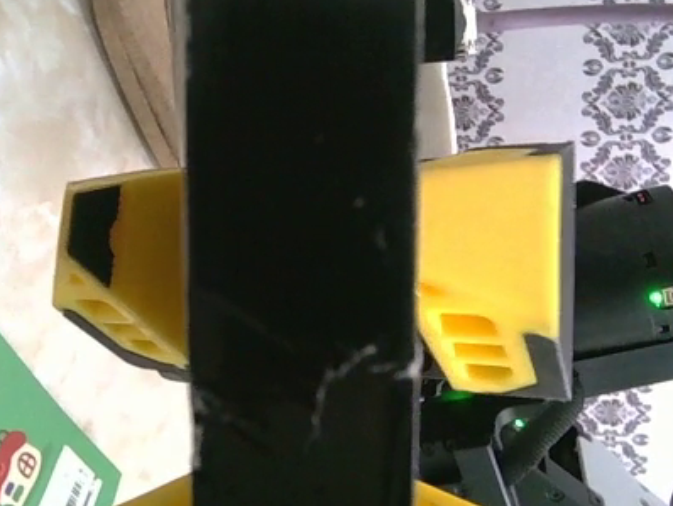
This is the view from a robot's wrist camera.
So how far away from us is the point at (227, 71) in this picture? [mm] 45 millimetres
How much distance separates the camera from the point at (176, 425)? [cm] 48.7 centimetres
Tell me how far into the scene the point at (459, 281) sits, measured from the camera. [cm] 11.4 centimetres
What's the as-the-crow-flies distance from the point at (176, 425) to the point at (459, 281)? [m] 0.417 metres
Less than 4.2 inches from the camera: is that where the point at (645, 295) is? no
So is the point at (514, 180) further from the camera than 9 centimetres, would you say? yes
